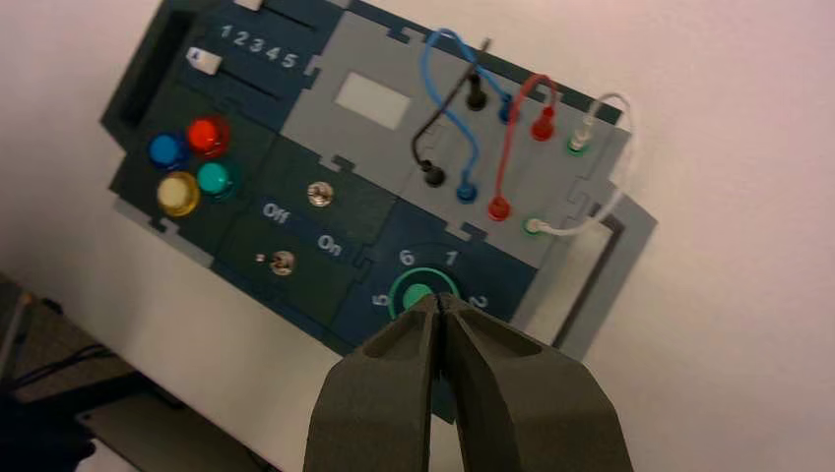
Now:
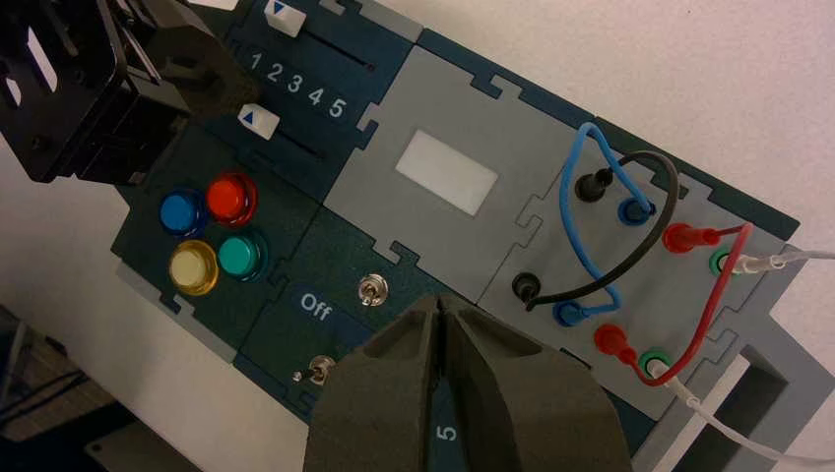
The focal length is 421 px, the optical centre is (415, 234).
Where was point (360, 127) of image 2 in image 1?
[307, 73]
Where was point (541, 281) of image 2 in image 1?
[445, 172]
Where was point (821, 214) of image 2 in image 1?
[671, 132]
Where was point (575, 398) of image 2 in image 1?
on the gripper
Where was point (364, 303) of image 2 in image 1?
[315, 205]
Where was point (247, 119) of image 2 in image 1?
[218, 73]
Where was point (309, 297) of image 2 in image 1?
[271, 206]
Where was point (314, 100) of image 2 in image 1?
[271, 56]
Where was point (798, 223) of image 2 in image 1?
[622, 112]
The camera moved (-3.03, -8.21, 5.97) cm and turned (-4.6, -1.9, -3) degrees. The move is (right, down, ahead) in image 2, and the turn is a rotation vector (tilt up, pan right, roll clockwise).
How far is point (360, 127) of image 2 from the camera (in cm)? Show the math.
Same point in image 1: (307, 73)
Lens distortion: small
Corrected for the turn = (307, 73) rotated by (4.6, 1.9, 3) degrees = (328, 29)
Shift in y = 29 - 127 = -98 px
Pixels from centre = 29 - 234 = -205 px
Depth = (focal length * move down - pixels from centre * move ahead) / shift = (421 * (-8.21) - (-205) * 5.97) / (-98) = (-3456.41 - (-1223.85)) / (-98) = -2232.56 / (-98) = 22.8 cm
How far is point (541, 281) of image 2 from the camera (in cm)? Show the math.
Same point in image 1: (445, 172)
Lens distortion: small
Corrected for the turn = (445, 172) rotated by (4.6, 1.9, 3) degrees = (464, 139)
Shift in y = 139 - 281 = -142 px
Pixels from centre = 139 - 234 = -95 px
Depth = (focal length * move down - pixels from centre * move ahead) / shift = (421 * (-8.21) - (-95) * 5.97) / (-142) = (-3456.41 - (-567.15)) / (-142) = -2889.26 / (-142) = 20.3 cm
